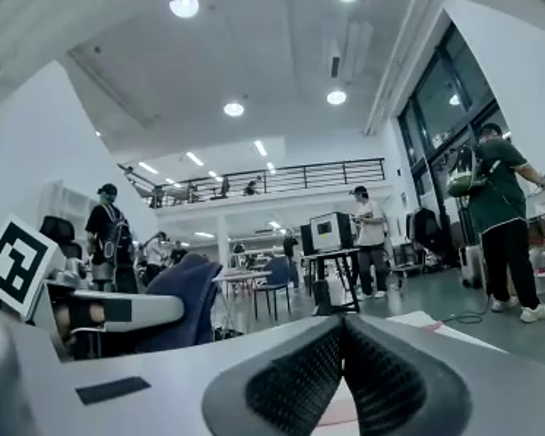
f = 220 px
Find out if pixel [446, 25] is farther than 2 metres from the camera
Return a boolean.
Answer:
True
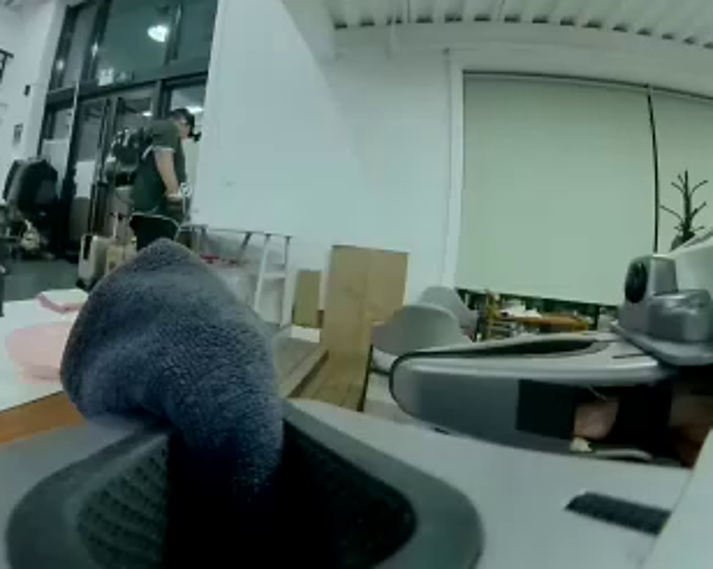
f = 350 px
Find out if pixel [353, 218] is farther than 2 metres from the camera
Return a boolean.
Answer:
True
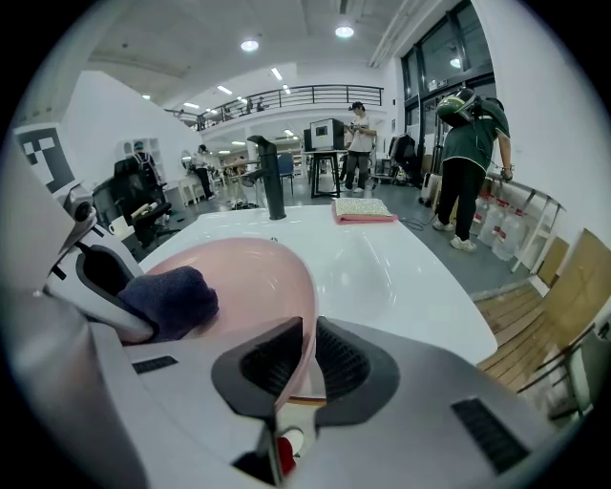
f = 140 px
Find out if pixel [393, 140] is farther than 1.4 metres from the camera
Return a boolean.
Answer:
True
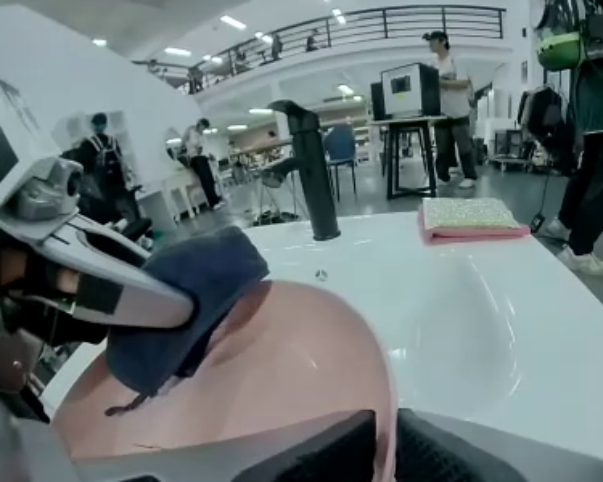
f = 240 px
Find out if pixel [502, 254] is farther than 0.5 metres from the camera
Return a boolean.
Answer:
False
